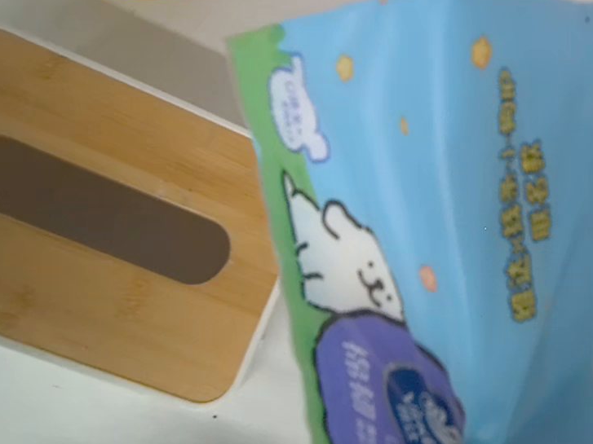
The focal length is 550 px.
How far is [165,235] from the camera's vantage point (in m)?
0.28

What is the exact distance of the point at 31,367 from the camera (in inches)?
12.89

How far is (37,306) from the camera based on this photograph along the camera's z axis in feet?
0.91

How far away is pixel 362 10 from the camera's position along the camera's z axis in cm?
8.3

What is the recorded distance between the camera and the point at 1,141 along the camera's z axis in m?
0.29

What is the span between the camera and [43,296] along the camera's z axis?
0.912 feet

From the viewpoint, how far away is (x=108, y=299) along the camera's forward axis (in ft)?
0.91

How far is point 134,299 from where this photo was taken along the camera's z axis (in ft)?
0.91

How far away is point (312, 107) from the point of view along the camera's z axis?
0.310ft
